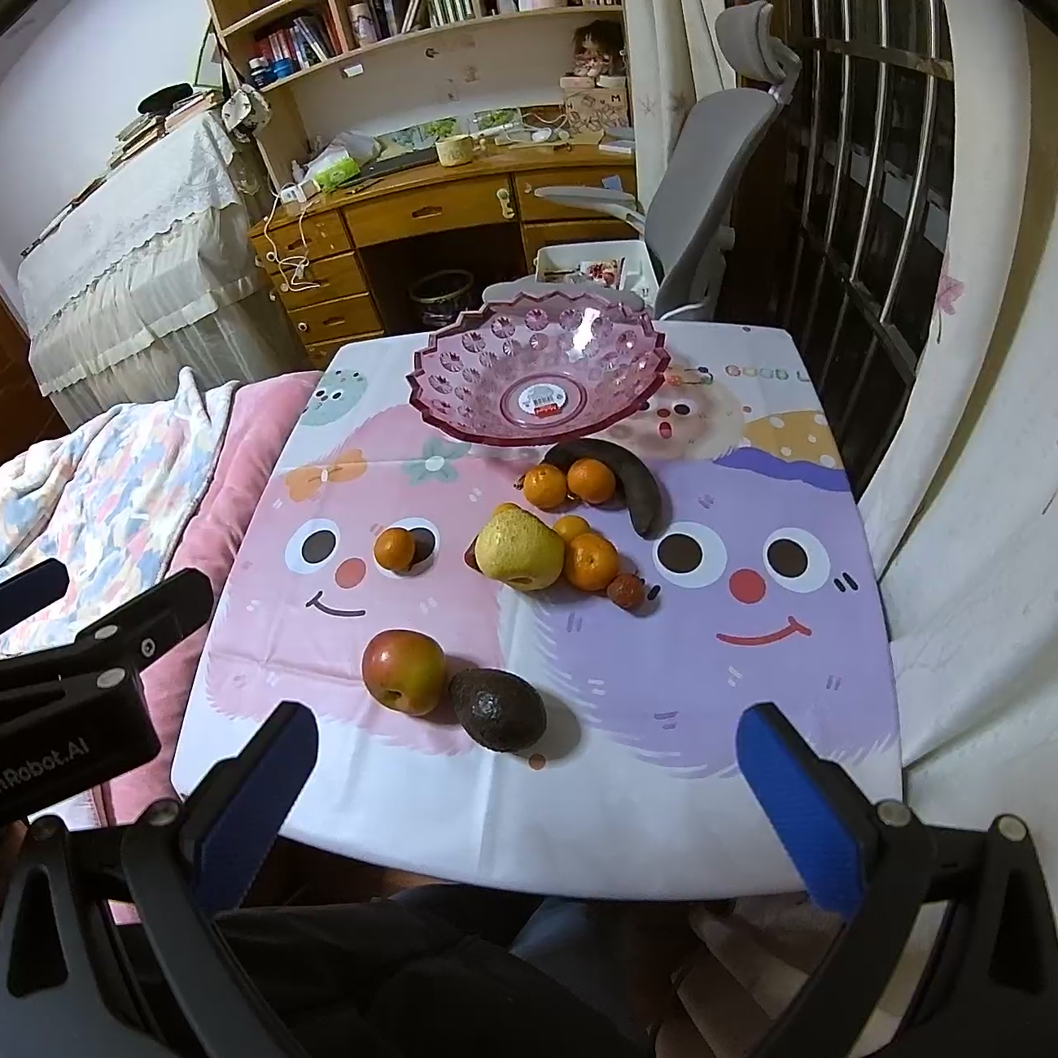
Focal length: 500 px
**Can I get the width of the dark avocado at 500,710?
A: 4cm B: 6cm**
B

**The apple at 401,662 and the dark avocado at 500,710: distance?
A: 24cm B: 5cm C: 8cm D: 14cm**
C

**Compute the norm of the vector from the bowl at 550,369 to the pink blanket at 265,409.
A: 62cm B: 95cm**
A

